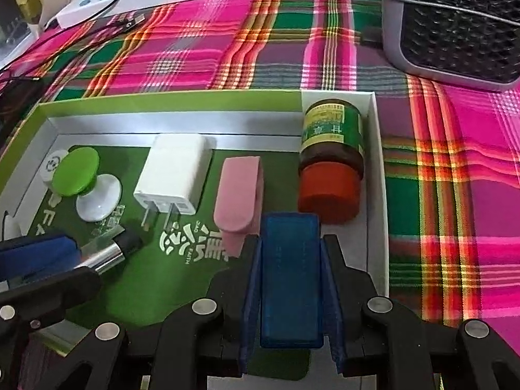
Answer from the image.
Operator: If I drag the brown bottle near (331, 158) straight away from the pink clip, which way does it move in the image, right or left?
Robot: right
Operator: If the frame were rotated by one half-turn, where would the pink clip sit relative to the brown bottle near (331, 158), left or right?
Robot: right
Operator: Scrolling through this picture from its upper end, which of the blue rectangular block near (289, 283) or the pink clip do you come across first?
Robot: the pink clip
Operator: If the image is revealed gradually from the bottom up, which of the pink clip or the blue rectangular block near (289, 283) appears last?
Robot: the pink clip
